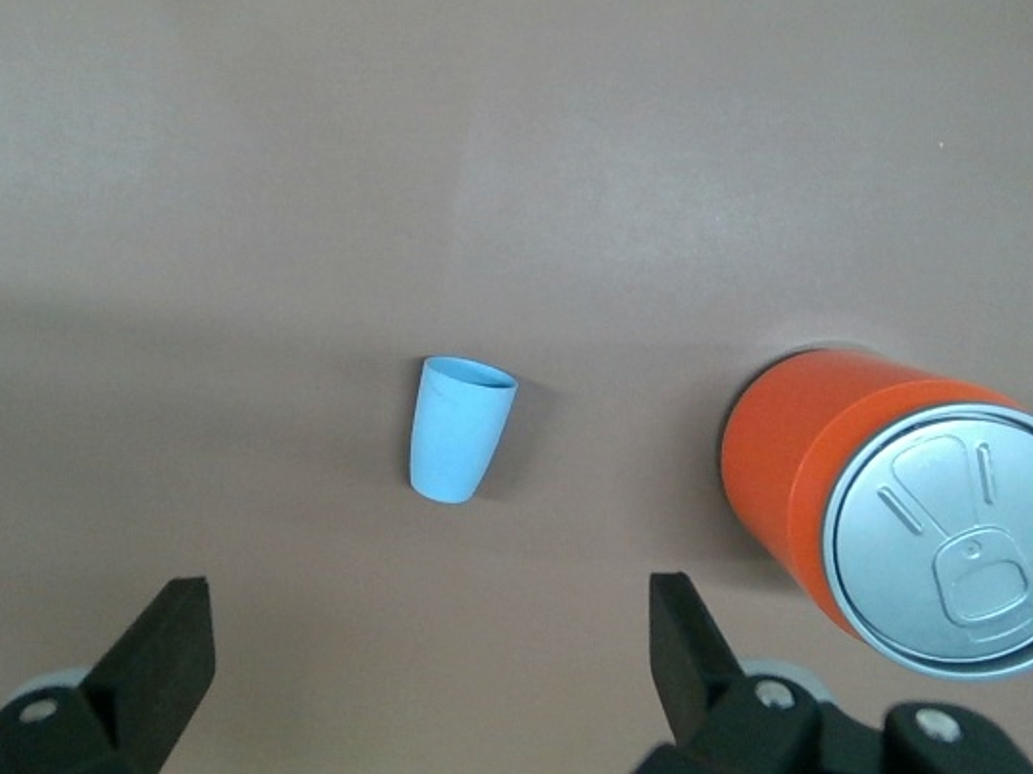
How much jaw opening does the cup require, in cm? A rough figure will do. Don't use digits.
seven centimetres
What is the maximum extent of the cup, in cm? A rough figure will do. Don't use digits.
twelve centimetres
Which of these is closer to the viewer: the cup or the large orange canister?
the large orange canister
